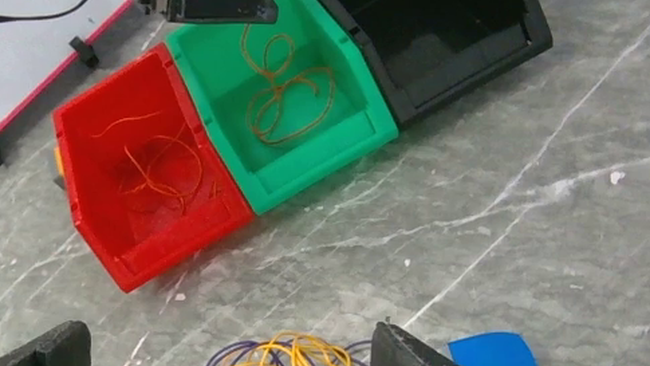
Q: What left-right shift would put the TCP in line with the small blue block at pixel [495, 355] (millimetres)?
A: 144 mm to the right
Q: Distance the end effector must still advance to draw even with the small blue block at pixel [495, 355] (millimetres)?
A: 91 mm
